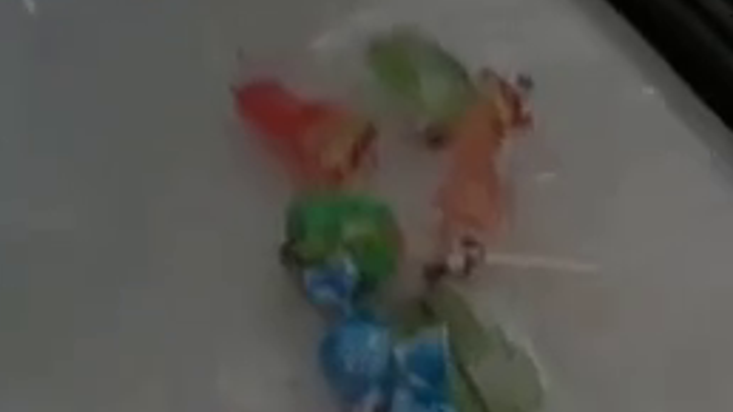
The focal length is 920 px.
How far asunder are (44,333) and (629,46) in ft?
0.704

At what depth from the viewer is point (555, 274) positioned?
0.262 metres

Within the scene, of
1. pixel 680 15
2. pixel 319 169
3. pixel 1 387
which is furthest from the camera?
pixel 680 15

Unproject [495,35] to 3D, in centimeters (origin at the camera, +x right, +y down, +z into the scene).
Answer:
(4.7, -6.0, 33.2)

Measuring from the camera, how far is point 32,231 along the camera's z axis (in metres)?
0.272

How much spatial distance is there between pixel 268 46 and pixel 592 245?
13.2cm

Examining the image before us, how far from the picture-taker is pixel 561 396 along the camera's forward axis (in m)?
0.235

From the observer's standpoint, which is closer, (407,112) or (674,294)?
(674,294)

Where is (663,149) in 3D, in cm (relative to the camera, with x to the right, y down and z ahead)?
(9.6, -1.8, 29.5)

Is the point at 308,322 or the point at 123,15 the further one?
the point at 123,15

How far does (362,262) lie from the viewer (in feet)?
0.794

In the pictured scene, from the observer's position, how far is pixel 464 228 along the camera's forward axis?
0.258 meters

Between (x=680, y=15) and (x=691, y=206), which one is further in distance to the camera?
(x=680, y=15)

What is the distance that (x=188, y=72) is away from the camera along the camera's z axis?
31.8 cm

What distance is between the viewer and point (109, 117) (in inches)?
11.95

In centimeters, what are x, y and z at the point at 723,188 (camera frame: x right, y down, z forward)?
(11.2, -0.5, 28.4)

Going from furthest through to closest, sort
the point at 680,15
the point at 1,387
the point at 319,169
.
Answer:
1. the point at 680,15
2. the point at 319,169
3. the point at 1,387

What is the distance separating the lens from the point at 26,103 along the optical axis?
307mm

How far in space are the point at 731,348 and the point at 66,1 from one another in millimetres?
252

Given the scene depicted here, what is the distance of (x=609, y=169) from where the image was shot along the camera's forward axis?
0.949 ft

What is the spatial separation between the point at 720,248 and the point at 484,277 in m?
0.074

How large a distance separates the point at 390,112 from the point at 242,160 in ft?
0.157

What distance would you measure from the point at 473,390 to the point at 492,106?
0.312 ft
